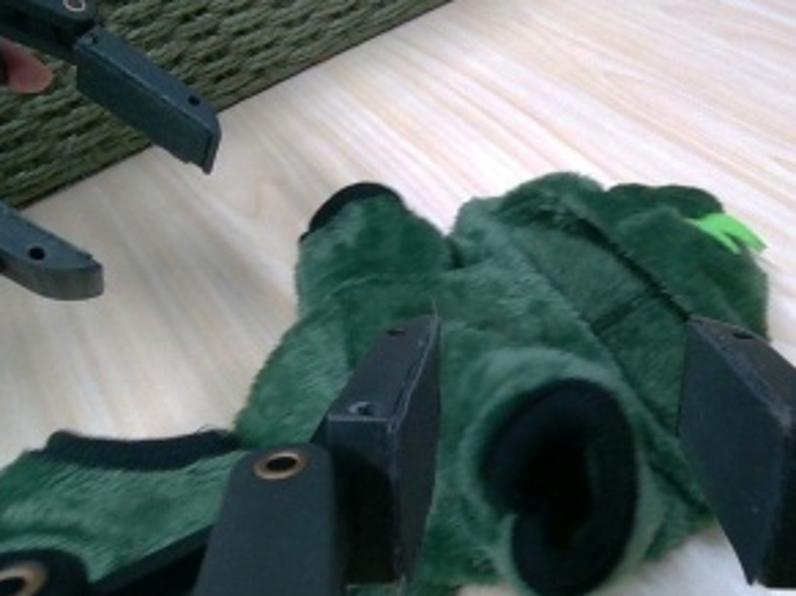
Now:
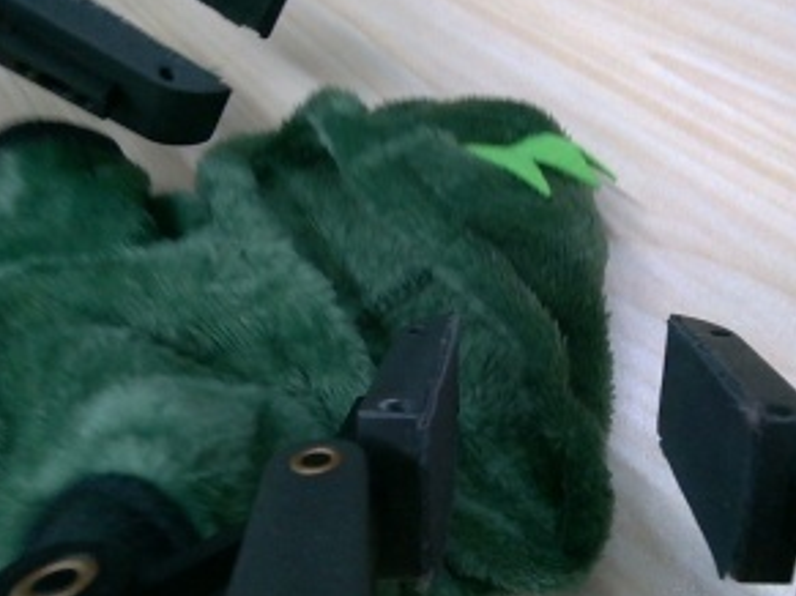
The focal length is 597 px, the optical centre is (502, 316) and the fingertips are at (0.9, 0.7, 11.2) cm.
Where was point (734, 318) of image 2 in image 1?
out of view
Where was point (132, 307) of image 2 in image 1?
[451, 310]
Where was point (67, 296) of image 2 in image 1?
[393, 302]
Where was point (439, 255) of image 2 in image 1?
[680, 286]
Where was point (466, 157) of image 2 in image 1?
[688, 225]
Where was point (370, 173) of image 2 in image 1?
[634, 232]
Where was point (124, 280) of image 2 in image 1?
[443, 292]
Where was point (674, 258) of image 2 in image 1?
out of view
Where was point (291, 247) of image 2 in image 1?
[550, 277]
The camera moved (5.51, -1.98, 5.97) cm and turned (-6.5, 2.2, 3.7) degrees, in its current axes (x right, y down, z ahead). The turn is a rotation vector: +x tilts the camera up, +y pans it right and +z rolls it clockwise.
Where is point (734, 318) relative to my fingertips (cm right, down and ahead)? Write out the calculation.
Match in image 1: out of view, so can't triangulate
Depth by eye: about 15.0 cm
Right of the camera = (x - centre x) * depth / focal length = (734 - 502) * 15.0 / 597 = 5.8 cm
Down from the camera = (y - centre y) * depth / focal length = (318 - 316) * 15.0 / 597 = 0.1 cm
From the fingertips = (right, down, depth) - fingertips = (5.8, 0.1, 15.0) - (0.9, 0.7, 11.2) = (4.9, -0.6, 3.8) cm
Is that point where the fingertips would close? no
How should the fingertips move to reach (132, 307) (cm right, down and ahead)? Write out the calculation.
Match in image 1: (451, 310)
Lens distortion: small
With the camera's turn undone = (451, 310) rotated by (6.5, -2.2, -3.7) degrees = (425, 246)
Disparity in x = 425 - 132 = 293 px
Pixels from centre = 425 - 502 = -77 px
Depth = (focal length * move right - pixels from centre * move ahead) / disparity = (597 * 5.51 - (-77) * 5.97) / 293 = (3289.47 - (-459.69)) / 293 = 3749.16 / 293 = 12.8 cm
Right of the camera = (x - centre x) * depth / focal length = (132 - 502) * 12.8 / 597 = -7.9 cm
Down from the camera = (y - centre y) * depth / focal length = (307 - 316) * 12.8 / 597 = -0.2 cm
From the fingertips = (right, down, depth) - fingertips = (-7.9, -0.2, 12.8) - (0.9, 0.7, 11.2) = (-8.8, -0.9, 1.6) cm
Is that point where the fingertips would close? no
